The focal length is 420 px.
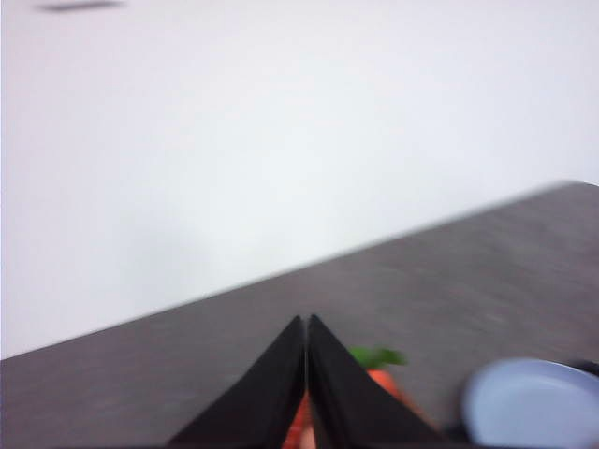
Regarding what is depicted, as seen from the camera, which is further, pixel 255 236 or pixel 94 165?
pixel 255 236

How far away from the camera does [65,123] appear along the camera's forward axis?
583mm

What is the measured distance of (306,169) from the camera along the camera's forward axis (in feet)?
2.54

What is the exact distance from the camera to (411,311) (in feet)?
2.34

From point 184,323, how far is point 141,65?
0.41 m

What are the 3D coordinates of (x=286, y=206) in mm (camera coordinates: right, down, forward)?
(-37, -35, 786)

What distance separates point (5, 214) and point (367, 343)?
1.821 feet

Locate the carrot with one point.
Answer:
[382, 379]

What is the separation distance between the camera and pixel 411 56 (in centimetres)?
77.4

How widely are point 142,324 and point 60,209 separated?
237 mm

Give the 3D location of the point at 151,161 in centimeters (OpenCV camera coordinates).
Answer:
(-23.7, -9.7, 65.0)

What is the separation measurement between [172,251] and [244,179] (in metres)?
0.17

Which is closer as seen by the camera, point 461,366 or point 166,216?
point 461,366

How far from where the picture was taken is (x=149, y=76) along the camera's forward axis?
1.985 feet

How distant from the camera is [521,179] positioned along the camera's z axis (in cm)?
103.6

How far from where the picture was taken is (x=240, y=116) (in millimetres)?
682

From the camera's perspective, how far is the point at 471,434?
0.50 meters

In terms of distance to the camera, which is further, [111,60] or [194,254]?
[194,254]
